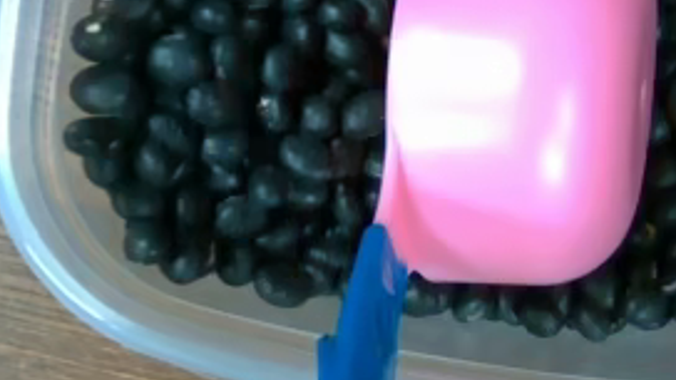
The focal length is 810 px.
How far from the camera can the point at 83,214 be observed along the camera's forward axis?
0.137m

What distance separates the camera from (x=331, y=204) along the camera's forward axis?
0.155 meters

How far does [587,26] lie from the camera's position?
124 mm

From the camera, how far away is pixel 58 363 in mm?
204

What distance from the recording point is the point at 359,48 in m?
0.150

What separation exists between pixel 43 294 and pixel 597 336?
0.134 meters

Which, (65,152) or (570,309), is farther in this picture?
(570,309)

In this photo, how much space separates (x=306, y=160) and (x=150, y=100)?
0.099ft

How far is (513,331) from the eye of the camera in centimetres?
17.9

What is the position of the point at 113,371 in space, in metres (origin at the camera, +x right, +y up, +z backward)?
(-0.057, -0.046, -0.204)

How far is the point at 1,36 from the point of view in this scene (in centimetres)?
12.9

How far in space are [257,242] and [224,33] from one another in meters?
0.039

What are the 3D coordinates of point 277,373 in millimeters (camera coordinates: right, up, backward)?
(-10, -31, -136)

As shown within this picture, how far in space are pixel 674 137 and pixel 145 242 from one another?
0.114 metres

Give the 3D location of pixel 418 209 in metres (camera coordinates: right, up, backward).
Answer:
(0.013, -0.003, -0.129)

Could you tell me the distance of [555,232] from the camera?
12.8 centimetres

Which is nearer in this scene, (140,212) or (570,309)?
(140,212)

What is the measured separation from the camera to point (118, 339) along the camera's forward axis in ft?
0.435

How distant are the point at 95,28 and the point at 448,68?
61 mm
